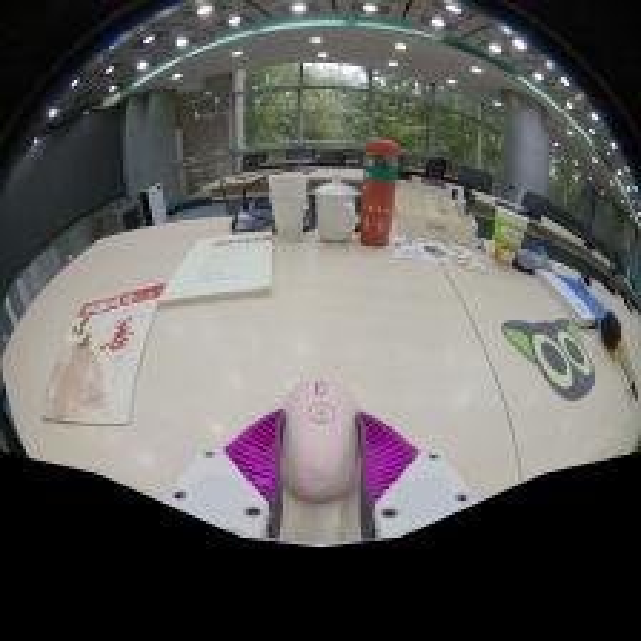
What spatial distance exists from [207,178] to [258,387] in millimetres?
5582

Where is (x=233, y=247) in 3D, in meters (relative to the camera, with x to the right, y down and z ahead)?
(-0.174, -0.143, 0.461)

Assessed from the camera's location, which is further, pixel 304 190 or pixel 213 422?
pixel 304 190

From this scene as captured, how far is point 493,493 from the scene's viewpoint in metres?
0.127

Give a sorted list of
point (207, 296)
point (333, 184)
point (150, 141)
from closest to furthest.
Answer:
point (207, 296) → point (333, 184) → point (150, 141)

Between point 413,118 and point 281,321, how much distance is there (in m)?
5.584

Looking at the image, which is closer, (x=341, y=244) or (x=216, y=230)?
(x=341, y=244)

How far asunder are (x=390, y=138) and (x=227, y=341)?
5.413 meters

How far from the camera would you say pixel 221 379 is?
0.231 m

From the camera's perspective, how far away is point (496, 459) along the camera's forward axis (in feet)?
0.503

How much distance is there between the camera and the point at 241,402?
0.694 feet

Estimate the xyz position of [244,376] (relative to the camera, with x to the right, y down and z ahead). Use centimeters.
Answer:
(-7.5, 5.6, 23.5)

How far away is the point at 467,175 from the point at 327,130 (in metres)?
3.034

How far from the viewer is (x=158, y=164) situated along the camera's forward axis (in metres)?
3.208

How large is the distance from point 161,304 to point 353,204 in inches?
14.75

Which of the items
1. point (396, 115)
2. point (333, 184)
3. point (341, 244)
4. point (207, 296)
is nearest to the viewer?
point (207, 296)

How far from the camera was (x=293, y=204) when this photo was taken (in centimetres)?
45.2

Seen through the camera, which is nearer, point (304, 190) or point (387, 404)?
point (387, 404)

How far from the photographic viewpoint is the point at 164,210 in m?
3.360

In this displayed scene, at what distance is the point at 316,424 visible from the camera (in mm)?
145

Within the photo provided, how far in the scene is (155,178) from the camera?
3273mm

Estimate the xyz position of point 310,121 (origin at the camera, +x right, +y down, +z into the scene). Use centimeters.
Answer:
(-20.8, -391.2, 377.7)

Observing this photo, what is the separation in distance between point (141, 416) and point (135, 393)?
3.3 cm
